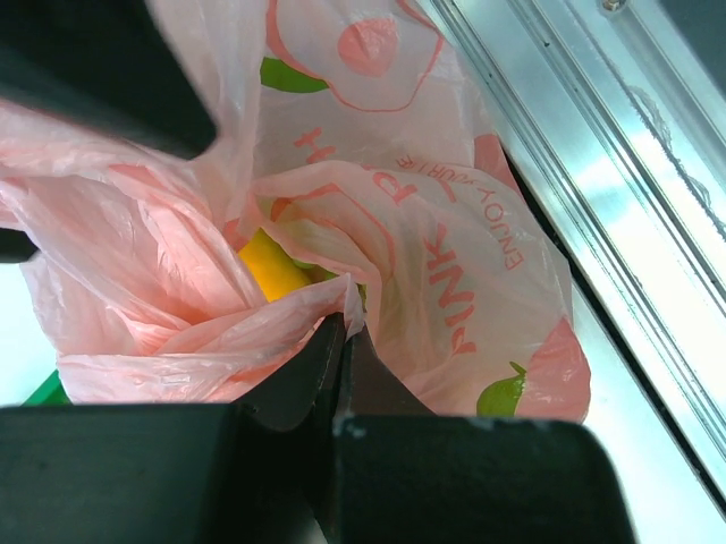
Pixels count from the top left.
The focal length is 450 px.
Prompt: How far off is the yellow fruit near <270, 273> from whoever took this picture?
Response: The yellow fruit near <270, 273> sits about 9.1 inches away.

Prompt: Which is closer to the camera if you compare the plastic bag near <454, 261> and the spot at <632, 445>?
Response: The nearer one is the plastic bag near <454, 261>.

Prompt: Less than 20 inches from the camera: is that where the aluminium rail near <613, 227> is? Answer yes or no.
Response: yes

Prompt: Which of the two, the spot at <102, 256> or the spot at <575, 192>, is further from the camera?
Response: The spot at <575, 192>, I'd say.

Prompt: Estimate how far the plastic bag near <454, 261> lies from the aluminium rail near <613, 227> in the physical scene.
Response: approx 3.6 inches

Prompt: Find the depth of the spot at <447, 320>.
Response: Depth: 7.7 inches.

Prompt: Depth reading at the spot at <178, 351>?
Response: About 5.5 inches from the camera.

